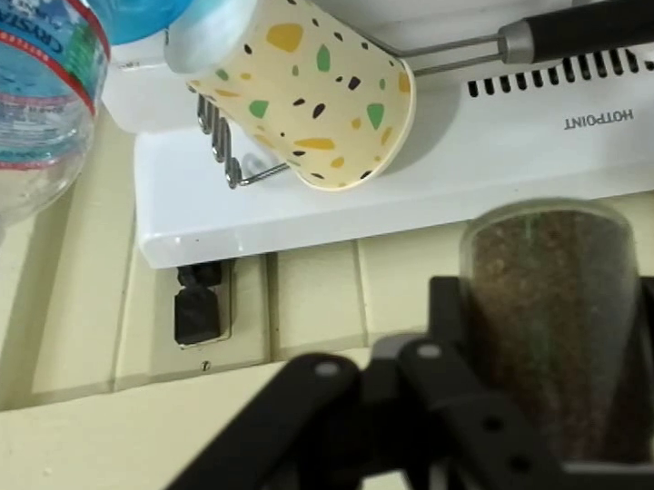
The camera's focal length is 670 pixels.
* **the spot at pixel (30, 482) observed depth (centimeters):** 41.0
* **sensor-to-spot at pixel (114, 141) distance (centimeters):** 57.1
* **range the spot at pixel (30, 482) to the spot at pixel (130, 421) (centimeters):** 6.1
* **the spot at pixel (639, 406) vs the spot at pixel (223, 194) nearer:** spot at pixel (639, 406)
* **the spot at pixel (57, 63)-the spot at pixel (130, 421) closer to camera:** spot at pixel (57, 63)
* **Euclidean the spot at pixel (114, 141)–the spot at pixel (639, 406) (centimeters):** 51.3
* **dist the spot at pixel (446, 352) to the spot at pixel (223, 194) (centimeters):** 32.9
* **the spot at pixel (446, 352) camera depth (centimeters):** 12.3
